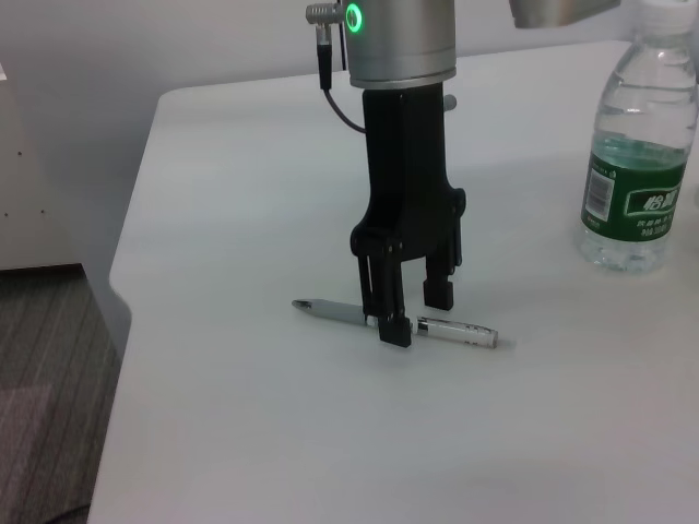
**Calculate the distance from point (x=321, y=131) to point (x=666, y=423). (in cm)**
44.9 centimetres.

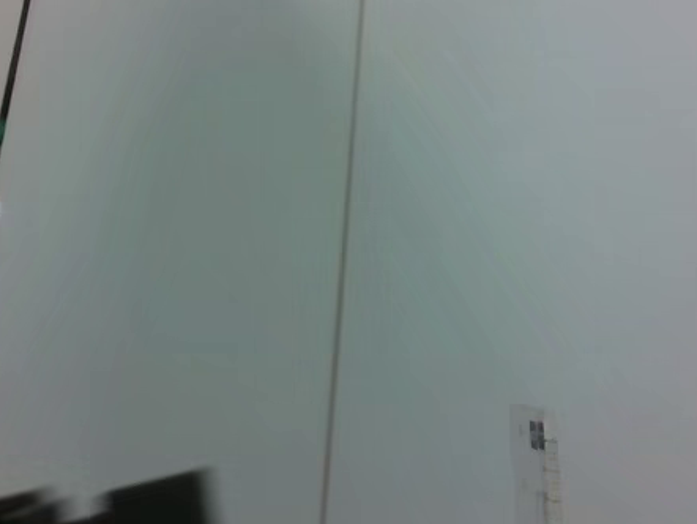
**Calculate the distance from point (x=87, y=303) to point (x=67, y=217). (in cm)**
8.6 centimetres.

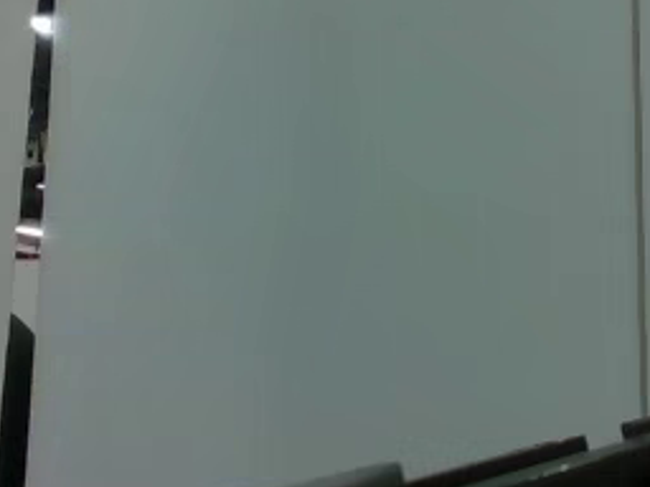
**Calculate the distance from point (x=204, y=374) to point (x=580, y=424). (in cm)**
21.9 centimetres.

